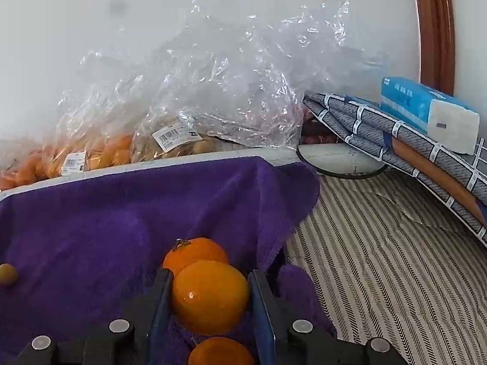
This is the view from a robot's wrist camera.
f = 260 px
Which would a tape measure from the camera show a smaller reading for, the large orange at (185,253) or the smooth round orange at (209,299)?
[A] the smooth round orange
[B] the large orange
[A]
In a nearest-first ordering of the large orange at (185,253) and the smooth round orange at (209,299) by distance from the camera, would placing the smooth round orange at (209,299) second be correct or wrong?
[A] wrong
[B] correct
[A]
